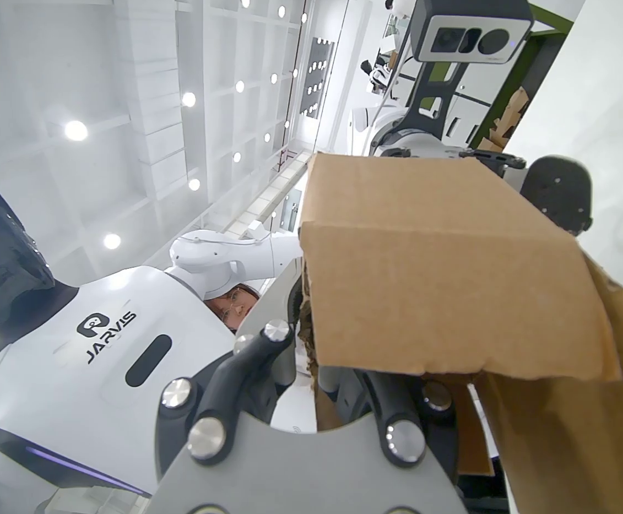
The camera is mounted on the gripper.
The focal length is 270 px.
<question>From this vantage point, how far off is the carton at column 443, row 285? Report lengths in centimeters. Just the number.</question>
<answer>6.5</answer>
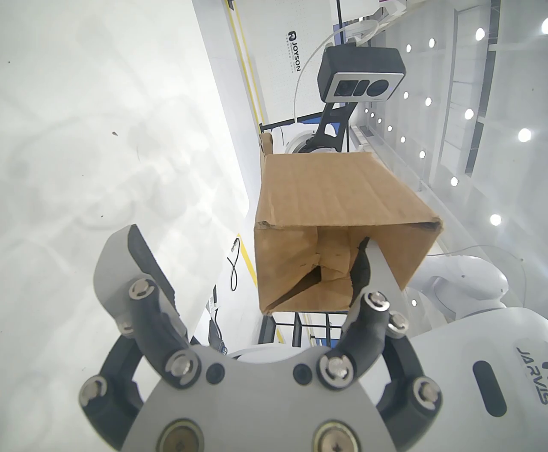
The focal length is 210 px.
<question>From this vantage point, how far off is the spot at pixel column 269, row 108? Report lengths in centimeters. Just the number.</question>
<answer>270.4</answer>
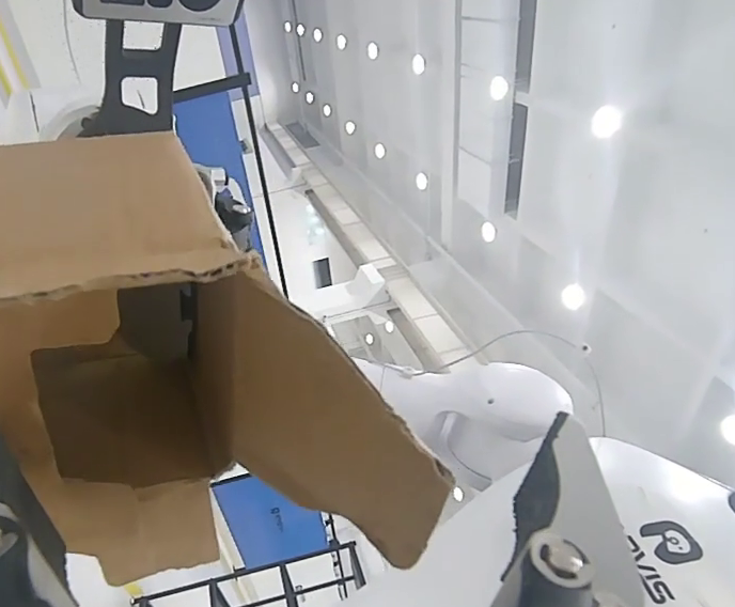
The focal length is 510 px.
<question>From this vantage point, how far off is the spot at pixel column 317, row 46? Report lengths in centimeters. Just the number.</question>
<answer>738.6</answer>
